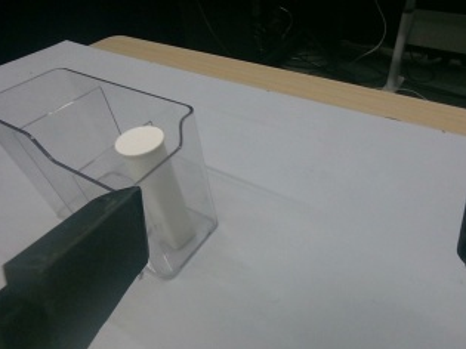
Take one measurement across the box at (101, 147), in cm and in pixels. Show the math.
Actual size: about 15.8 cm
Edges: (5, 90), (216, 215)
Size in the image = sqrt((216 - 5)^2 + (215 - 90)^2) = 245 px
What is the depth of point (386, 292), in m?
0.20
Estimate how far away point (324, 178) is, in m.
0.28
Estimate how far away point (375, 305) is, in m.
0.20
